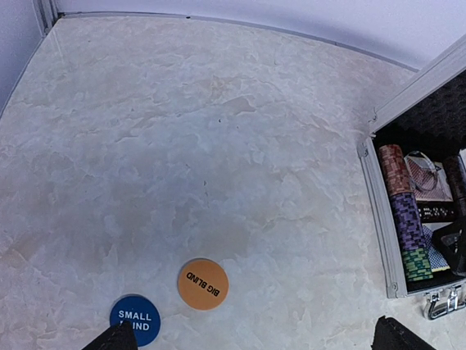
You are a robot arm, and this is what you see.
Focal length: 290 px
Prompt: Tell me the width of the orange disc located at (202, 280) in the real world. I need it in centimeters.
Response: 4.8 cm

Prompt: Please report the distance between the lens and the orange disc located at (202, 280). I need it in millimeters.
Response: 268 mm

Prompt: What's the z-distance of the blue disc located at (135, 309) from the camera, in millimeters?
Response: 242 mm

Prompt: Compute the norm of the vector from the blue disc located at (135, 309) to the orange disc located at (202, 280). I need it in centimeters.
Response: 7.1 cm

